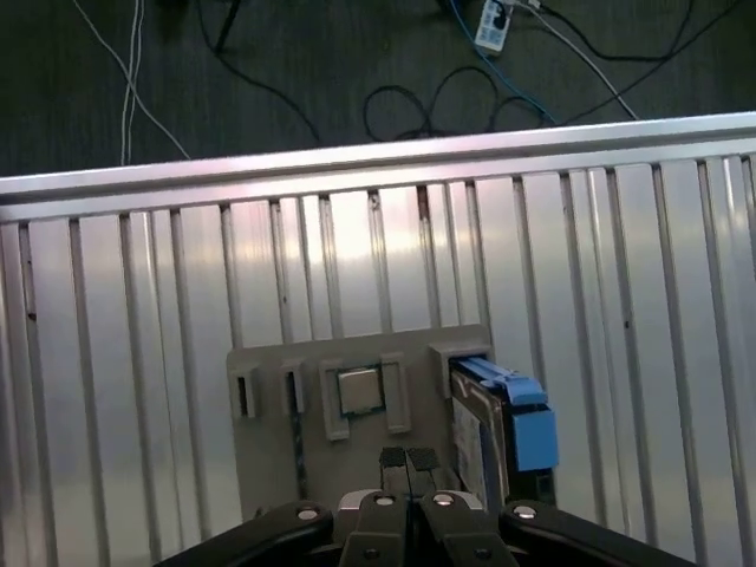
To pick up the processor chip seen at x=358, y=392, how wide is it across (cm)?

~3.1 cm

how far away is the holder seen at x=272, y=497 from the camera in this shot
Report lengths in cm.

~36.0 cm

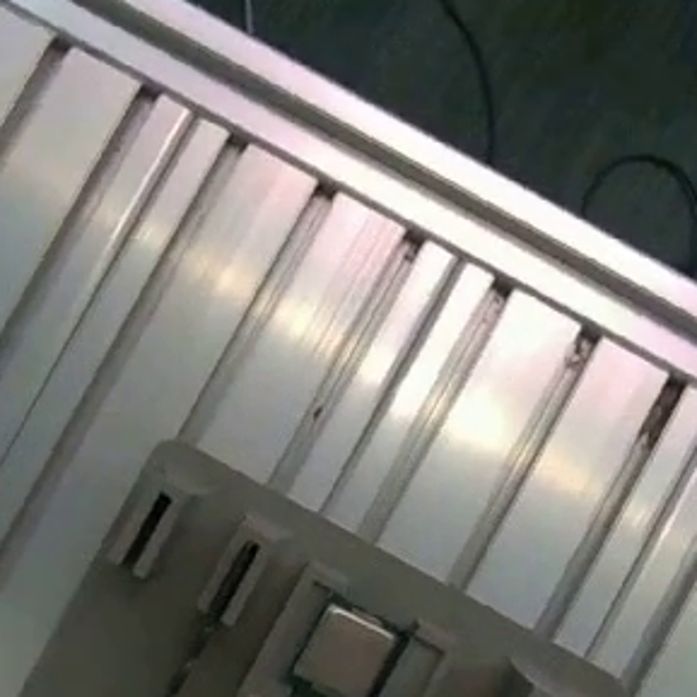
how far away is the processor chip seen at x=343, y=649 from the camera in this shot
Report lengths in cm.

~35.8 cm

